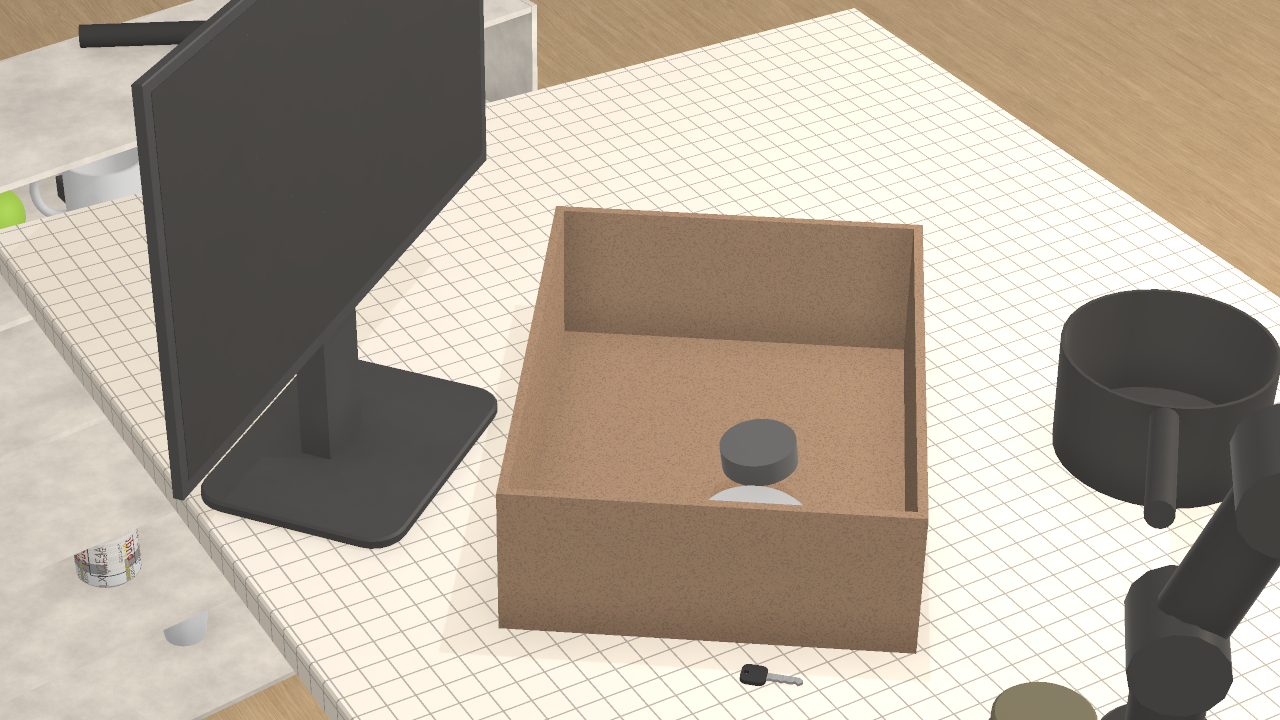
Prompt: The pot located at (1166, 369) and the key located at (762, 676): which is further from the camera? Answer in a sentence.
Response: The pot sits farther back.

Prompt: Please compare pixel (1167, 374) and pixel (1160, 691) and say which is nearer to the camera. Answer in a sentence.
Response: Pixel (1160, 691) is nearer.

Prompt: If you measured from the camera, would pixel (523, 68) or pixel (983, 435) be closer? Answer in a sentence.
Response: I'd say pixel (983, 435).

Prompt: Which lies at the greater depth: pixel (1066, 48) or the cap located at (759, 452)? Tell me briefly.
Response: Farther: pixel (1066, 48)

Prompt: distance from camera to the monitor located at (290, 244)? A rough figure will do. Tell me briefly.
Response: Roughly 6ft from the viewpoint.

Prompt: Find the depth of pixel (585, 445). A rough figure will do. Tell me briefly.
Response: 7ft from the camera.

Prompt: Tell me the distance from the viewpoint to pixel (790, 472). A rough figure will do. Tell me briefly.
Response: 7ft from the camera.

